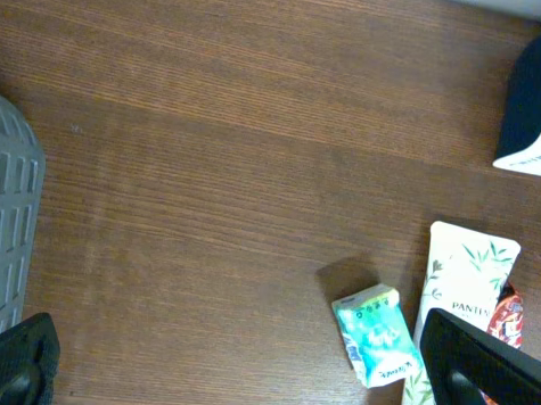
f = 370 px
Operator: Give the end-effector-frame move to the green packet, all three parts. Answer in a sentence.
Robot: It needs 11.5 centimeters to the right, 17.1 centimeters down and 14.1 centimeters forward.
